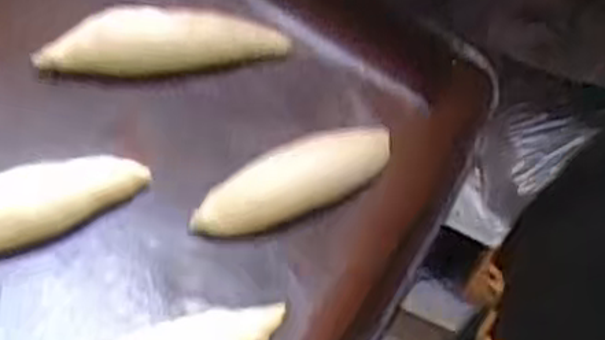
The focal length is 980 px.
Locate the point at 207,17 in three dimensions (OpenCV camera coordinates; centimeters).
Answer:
(-5.5, -8.8, 56.3)

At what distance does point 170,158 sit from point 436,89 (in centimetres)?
17.0

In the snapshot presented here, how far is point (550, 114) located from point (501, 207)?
10.8 cm

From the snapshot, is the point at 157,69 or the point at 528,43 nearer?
the point at 157,69

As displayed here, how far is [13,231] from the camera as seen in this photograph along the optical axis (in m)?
0.509

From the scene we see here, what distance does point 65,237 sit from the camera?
0.523 meters

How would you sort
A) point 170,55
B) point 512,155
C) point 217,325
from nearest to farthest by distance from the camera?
point 217,325 < point 170,55 < point 512,155

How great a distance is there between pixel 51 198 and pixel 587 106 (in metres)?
0.667

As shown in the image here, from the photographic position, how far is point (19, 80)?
21.65 inches

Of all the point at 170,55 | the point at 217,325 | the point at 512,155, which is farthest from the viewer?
the point at 512,155

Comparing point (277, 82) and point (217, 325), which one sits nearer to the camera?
point (217, 325)

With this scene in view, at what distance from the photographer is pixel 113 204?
536mm

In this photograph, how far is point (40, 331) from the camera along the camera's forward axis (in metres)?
0.491

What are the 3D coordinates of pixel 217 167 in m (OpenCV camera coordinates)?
(-0.050, -0.001, 0.567)

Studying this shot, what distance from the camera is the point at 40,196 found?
0.514 metres

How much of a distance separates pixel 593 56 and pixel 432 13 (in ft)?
0.815

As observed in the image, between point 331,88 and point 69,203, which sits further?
point 331,88

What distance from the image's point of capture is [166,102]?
56.9 centimetres

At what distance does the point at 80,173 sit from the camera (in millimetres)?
525

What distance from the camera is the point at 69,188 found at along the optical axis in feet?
1.705

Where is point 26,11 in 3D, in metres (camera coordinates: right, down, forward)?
(-0.171, -0.098, 0.600)

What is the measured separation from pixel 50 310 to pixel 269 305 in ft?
0.379

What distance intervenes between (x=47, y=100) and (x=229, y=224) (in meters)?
0.127
